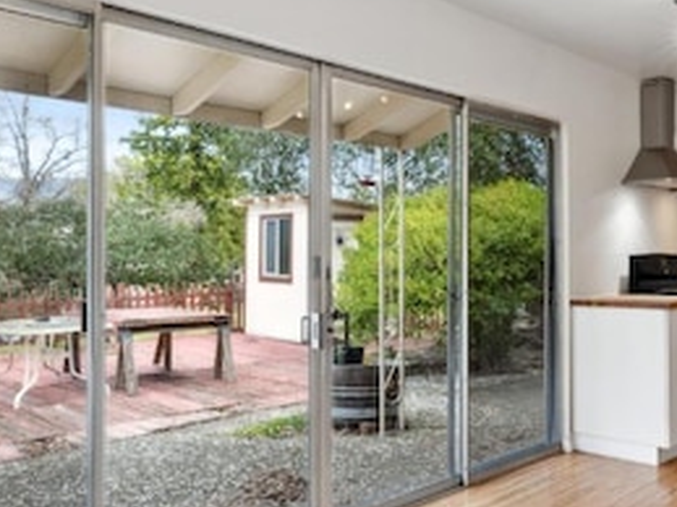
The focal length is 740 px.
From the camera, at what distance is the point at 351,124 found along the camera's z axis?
11.2 feet

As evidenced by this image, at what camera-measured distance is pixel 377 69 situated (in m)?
3.40

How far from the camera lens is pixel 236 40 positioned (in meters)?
3.02

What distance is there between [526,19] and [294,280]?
1932 mm

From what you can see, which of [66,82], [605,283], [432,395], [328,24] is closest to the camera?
[66,82]

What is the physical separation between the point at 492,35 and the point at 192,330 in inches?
87.5

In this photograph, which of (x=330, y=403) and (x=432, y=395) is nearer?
(x=330, y=403)

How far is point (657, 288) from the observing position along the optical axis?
4760mm

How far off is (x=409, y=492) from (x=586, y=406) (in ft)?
4.57

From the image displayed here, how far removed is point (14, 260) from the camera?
2.60m

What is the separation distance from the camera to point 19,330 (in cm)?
261

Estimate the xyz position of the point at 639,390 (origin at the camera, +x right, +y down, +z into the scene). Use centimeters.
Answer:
(176, 81, 407)

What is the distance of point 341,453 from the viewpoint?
3522 millimetres

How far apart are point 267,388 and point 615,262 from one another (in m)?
2.73

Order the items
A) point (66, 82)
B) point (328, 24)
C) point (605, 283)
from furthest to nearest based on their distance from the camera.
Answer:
1. point (605, 283)
2. point (328, 24)
3. point (66, 82)

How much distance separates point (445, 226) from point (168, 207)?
151cm

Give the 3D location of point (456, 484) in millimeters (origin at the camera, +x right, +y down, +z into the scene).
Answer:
(634, 1214, 3824)

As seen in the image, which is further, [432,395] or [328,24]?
[432,395]

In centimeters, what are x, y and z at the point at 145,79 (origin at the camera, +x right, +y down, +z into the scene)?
(-66, -63, 288)

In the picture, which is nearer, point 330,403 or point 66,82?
point 66,82

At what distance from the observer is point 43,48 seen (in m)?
2.64

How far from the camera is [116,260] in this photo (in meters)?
2.80

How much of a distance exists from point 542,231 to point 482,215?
570 mm
